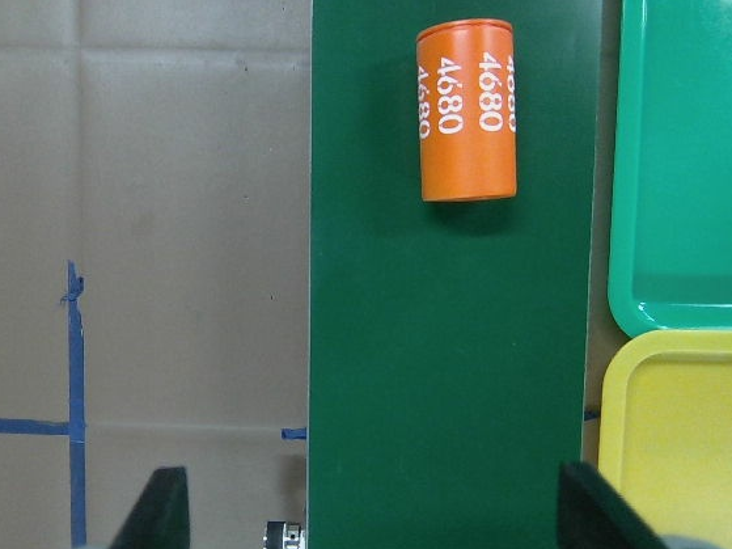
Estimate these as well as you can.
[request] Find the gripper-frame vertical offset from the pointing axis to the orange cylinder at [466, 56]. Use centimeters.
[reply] 14 cm up
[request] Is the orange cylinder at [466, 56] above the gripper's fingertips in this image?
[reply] yes
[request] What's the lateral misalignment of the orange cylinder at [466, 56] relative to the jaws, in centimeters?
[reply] 5 cm right
